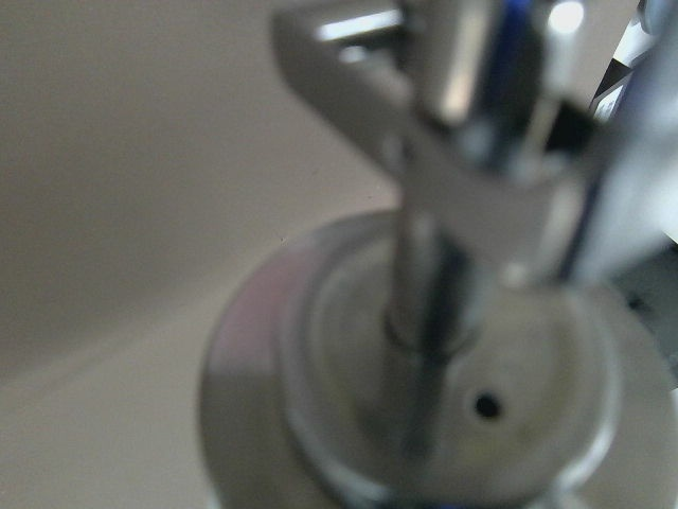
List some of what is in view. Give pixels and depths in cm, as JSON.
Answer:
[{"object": "blurred cap", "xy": [424, 403], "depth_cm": 14.7}]

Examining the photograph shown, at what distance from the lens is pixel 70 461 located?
484 mm

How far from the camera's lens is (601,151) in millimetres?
110

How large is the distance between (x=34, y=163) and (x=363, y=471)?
0.736 feet

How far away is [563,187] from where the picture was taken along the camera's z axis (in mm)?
107

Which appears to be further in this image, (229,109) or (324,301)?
(229,109)

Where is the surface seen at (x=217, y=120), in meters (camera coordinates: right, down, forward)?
(-0.075, -0.081, 0.298)

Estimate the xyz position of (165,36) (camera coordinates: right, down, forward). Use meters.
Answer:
(-0.087, -0.107, 0.243)

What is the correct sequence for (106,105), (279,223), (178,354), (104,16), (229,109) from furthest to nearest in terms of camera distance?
(178,354) > (279,223) > (229,109) > (106,105) > (104,16)

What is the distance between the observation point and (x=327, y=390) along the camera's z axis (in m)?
0.147

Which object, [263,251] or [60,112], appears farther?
[263,251]

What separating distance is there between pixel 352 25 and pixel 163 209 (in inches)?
8.01

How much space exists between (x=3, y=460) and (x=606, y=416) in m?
0.473

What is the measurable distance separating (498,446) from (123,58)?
0.234m

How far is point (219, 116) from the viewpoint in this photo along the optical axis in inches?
11.67

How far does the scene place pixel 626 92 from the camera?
0.114m

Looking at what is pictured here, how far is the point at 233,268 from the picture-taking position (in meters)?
0.419

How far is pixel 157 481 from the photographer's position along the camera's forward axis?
489 mm
